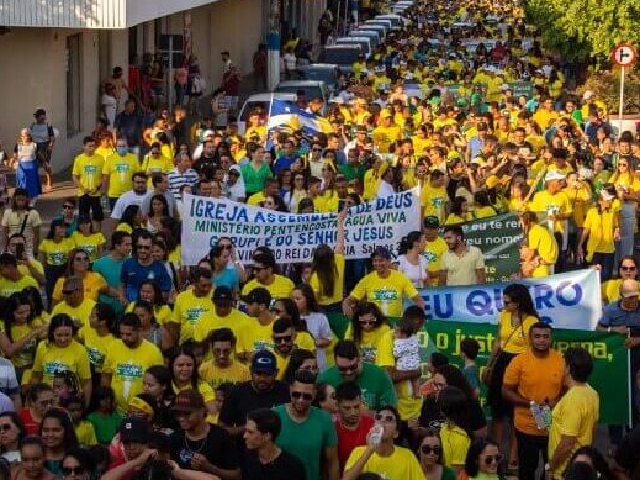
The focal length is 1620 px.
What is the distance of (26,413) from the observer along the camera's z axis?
962cm

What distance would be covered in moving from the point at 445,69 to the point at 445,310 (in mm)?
24372

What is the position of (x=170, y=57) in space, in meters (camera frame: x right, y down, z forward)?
(-3.12, -3.82, 33.98)

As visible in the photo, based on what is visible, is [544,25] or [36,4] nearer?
[36,4]

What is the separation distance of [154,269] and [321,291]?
142cm

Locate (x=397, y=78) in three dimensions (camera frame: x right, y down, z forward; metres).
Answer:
(1.72, -3.58, 35.87)

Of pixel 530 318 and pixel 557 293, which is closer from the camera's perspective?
pixel 530 318

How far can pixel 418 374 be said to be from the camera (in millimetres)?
10849

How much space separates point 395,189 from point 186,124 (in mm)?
19134

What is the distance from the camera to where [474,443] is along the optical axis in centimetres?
889

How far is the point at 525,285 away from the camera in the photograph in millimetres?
13410

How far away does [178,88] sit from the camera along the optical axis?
126ft

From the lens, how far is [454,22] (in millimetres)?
66509

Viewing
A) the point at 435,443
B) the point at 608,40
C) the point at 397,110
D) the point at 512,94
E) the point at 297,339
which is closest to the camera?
the point at 435,443

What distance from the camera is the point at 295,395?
8.98m

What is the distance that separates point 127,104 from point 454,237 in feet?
53.0

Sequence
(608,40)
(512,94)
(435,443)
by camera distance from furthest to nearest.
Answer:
(608,40) > (512,94) > (435,443)

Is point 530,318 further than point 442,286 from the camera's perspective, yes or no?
No

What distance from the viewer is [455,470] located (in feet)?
29.2

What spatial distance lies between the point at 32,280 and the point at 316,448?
499 centimetres

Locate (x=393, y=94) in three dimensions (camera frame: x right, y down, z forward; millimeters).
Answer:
(1325, -2606, 28973)

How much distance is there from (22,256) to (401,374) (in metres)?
4.67

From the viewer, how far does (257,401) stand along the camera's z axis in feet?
31.3
